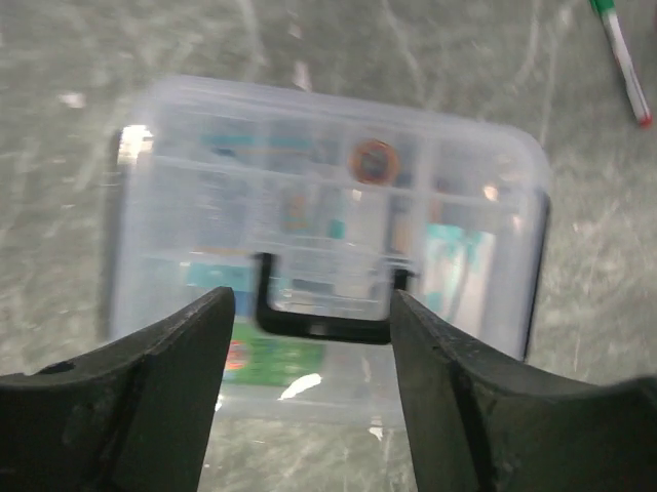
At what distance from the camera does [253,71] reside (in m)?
0.320

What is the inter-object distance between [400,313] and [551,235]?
0.938ft

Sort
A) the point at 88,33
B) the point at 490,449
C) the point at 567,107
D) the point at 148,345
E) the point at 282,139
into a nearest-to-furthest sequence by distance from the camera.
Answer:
the point at 490,449, the point at 148,345, the point at 282,139, the point at 88,33, the point at 567,107

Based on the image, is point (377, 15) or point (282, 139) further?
point (377, 15)

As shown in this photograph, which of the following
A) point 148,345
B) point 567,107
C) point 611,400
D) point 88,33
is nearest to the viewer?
point 611,400

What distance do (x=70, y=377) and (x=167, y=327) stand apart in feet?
0.111

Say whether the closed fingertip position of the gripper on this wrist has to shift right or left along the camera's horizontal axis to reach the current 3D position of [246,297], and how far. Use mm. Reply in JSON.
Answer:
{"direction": "left", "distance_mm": 41}

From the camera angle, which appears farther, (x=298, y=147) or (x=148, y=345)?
(x=298, y=147)

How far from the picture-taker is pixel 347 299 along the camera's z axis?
0.206 metres

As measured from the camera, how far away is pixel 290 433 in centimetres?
34.4

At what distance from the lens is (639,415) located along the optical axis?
36 mm

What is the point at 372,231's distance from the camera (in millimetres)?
206

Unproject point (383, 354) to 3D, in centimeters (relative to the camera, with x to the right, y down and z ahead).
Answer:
(4.8, 9.1, 34.7)

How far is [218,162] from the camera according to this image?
0.198 m

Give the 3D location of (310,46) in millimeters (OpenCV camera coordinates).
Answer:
(-14, -163, 323)

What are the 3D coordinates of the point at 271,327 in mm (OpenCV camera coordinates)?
(-28, 40, 202)

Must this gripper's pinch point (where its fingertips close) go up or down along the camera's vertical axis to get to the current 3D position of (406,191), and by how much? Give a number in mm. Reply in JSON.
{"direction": "up", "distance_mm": 49}

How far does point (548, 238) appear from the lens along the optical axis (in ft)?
1.162

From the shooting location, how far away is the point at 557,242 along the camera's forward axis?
35.5 centimetres

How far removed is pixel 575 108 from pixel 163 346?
39.1cm

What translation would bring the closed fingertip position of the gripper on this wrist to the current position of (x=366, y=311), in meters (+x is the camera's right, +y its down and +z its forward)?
(0.019, 0.013, 0.058)

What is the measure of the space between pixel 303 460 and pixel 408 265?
23.2 centimetres

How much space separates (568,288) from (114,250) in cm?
39.1

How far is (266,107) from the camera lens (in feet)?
0.648

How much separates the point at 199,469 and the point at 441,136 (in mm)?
181

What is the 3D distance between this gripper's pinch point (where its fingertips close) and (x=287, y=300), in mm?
58

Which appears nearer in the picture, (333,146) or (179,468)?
(179,468)
